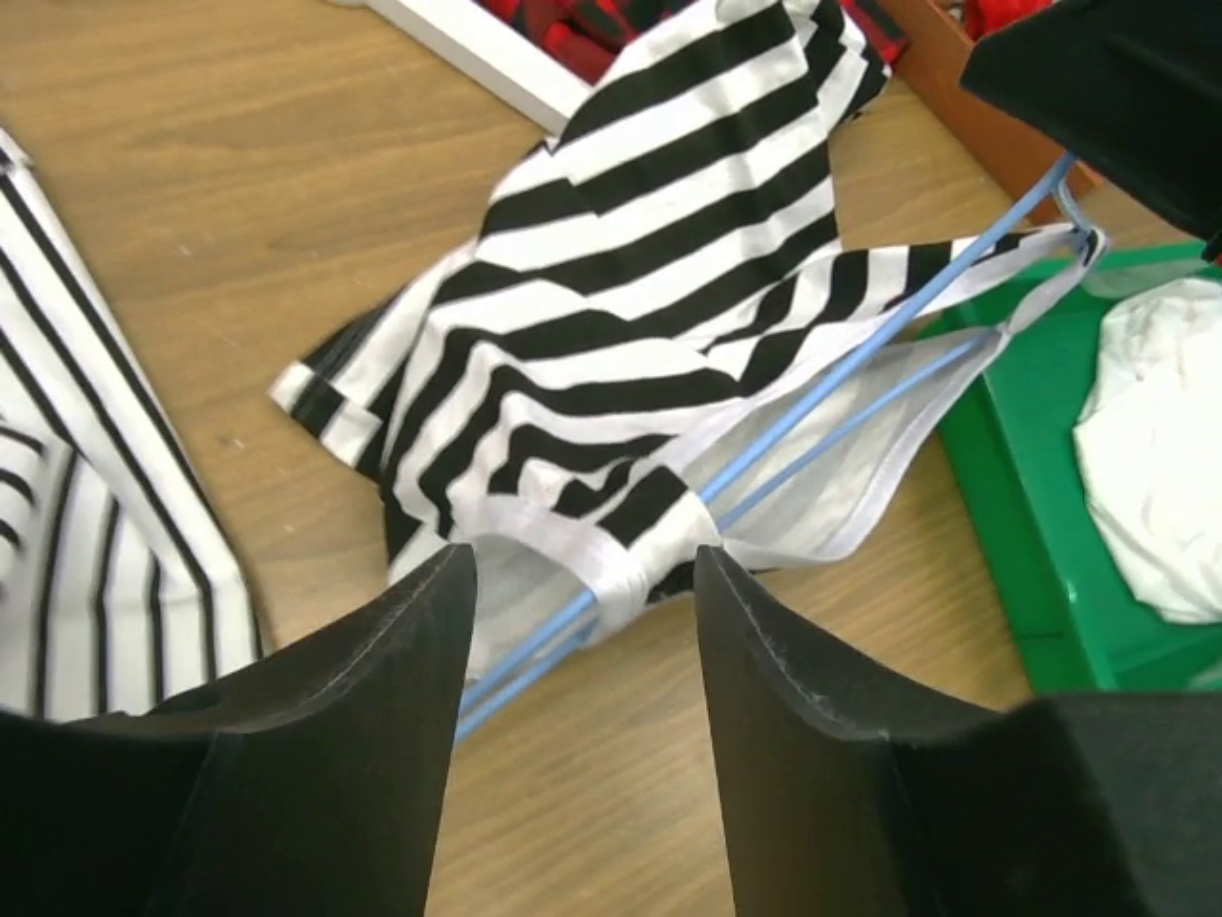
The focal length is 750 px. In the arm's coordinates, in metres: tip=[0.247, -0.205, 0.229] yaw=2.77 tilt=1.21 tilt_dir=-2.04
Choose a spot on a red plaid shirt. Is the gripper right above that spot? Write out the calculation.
Red plaid shirt: pixel (583, 33)
Where the gripper would land: (486, 651)
Offset right in the picture ≈ 0.034 m
Offset up in the picture ≈ 0.340 m
Picture right, in the arm's axes = (cos(yaw), sin(yaw)) = (cos(2.77), sin(2.77)) = (-0.932, 0.363)
Picture up, in the arm's axes = (-sin(yaw), cos(yaw)) = (-0.363, -0.932)
Move = offset right * picture right + offset up * picture up = 0.034 * (-0.932, 0.363) + 0.340 * (-0.363, -0.932) = (-0.155, -0.305) m
Target = tip + move = (0.247, -0.205) + (-0.155, -0.305) = (0.092, -0.510) m
Length of the move = sqrt((-0.155)^2 + (-0.305)^2) = 0.342 m
Lined up (within 0.02 m)? 0.342 >= 0.02, so no
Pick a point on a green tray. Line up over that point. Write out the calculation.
Green tray: pixel (1083, 635)
Where the gripper would land: (486, 651)
Offset right in the picture ≈ 0.281 m
Offset up in the picture ≈ 0.006 m
Picture right, in the arm's axes = (cos(yaw), sin(yaw)) = (cos(2.77), sin(2.77)) = (-0.932, 0.363)
Picture up, in the arm's axes = (-sin(yaw), cos(yaw)) = (-0.363, -0.932)
Move = offset right * picture right + offset up * picture up = 0.281 * (-0.932, 0.363) + 0.006 * (-0.363, -0.932) = (-0.264, 0.096) m
Target = tip + move = (0.247, -0.205) + (-0.264, 0.096) = (-0.017, -0.109) m
Length of the move = sqrt((-0.264)^2 + 0.096^2) = 0.281 m
Already lined up (within 0.02 m)? 0.281 >= 0.02, so no
